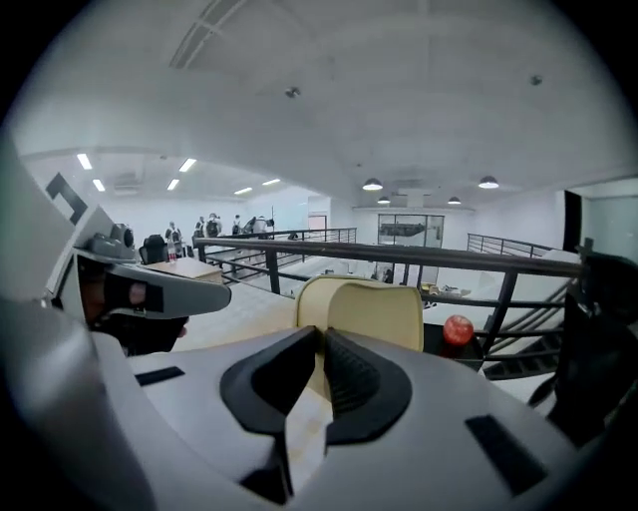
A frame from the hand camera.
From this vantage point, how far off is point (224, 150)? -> Roughly 1.809 meters from the viewpoint.
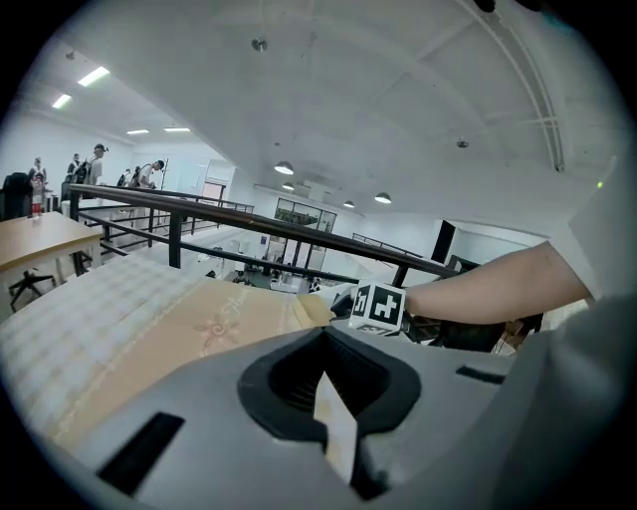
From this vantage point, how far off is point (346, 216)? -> Roughly 7.307 meters from the viewpoint.
